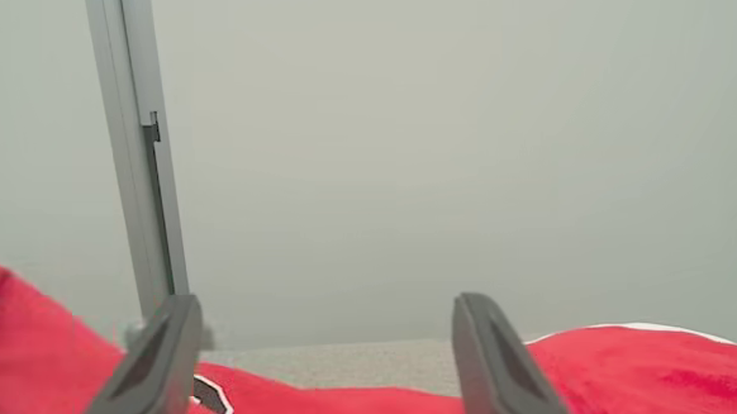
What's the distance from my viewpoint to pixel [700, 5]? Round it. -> About 72 centimetres
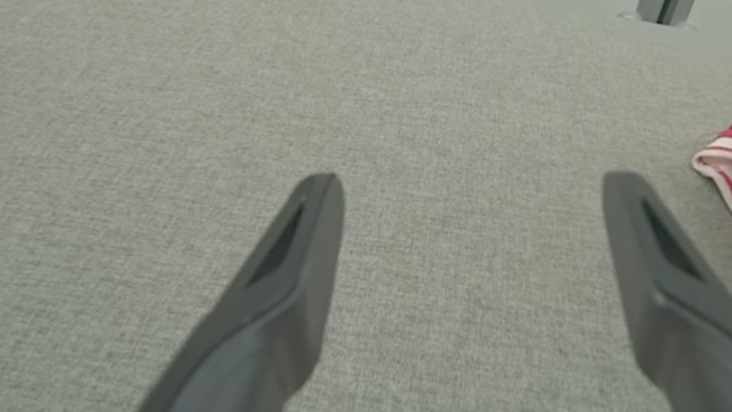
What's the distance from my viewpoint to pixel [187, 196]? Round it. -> About 25 centimetres
